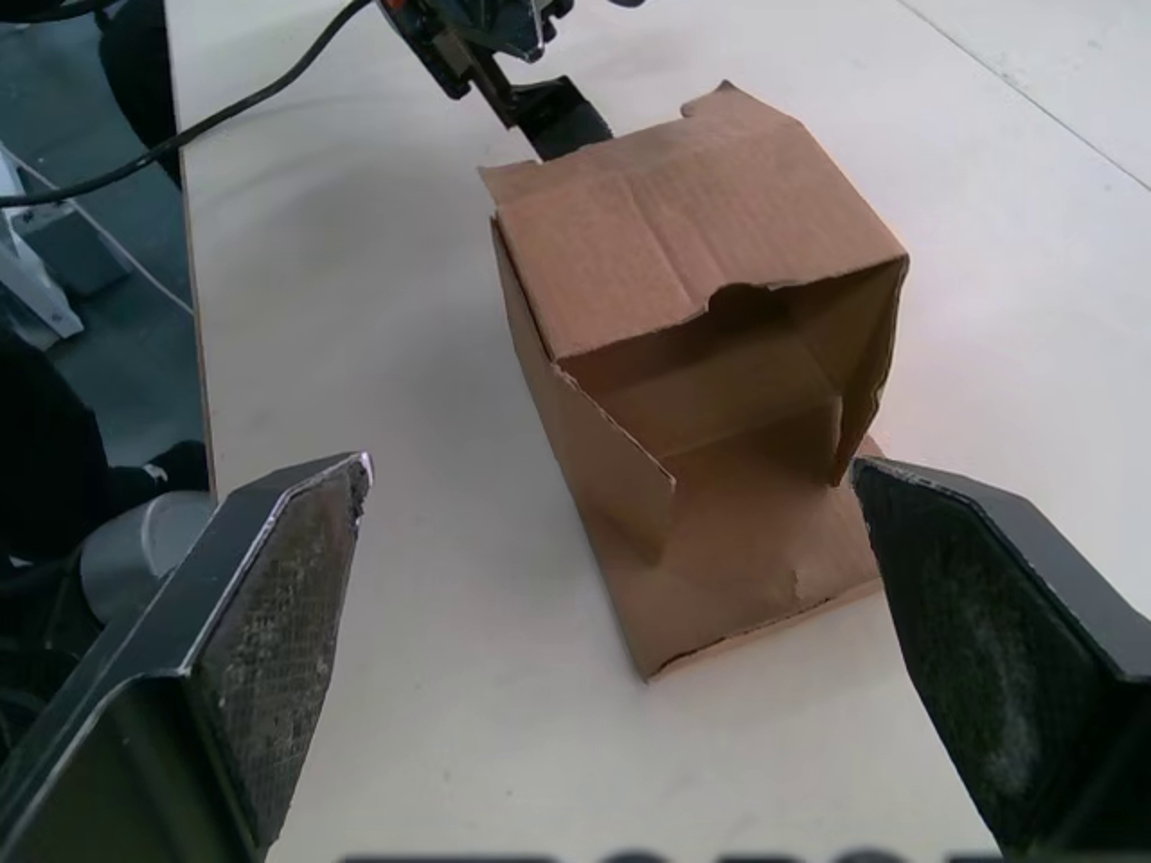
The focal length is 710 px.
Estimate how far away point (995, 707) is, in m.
0.070
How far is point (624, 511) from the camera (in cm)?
21.5
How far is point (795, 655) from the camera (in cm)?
20.0
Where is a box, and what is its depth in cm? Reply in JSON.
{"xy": [702, 279], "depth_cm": 19.5}
